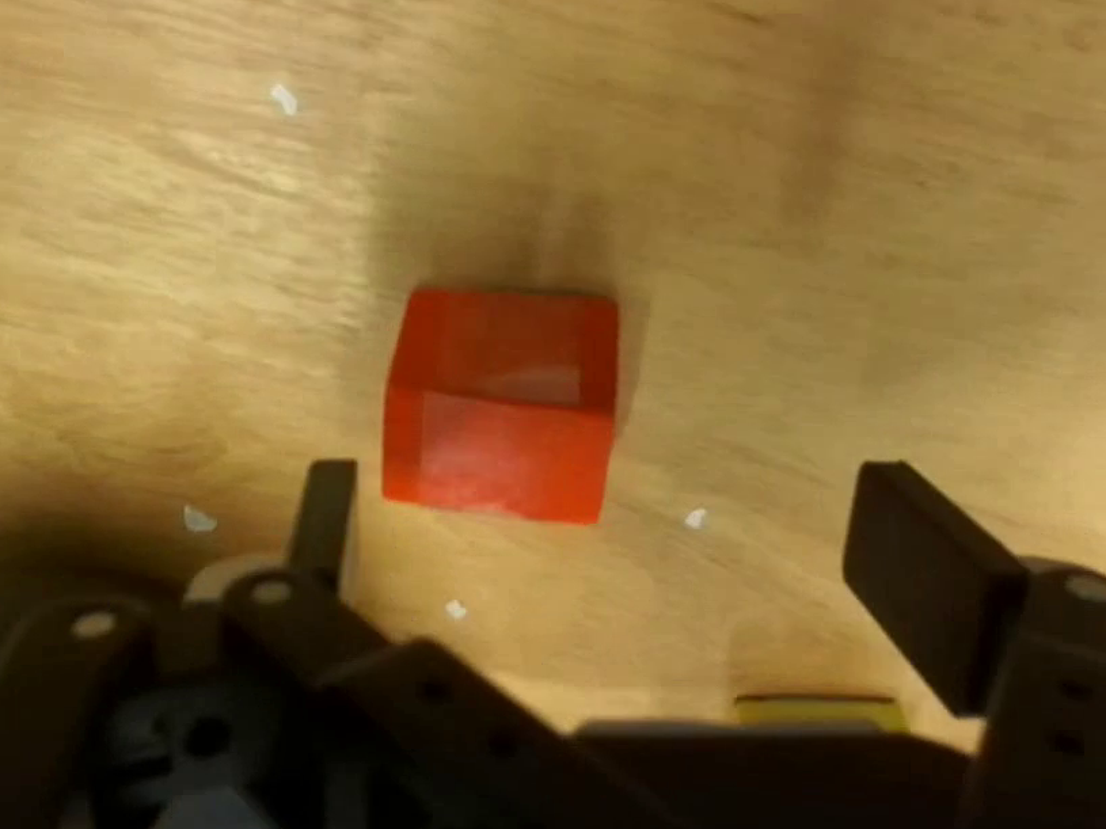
Please determine how far apart the wooden tabletop at x=107, y=170 and the red block at x=501, y=409 are. Report lengths in mm. Digits only. Answer: 90
Teleop here, how wide is the red block at x=501, y=409 so I can set the jaws in mm? Digits only. Answer: 39
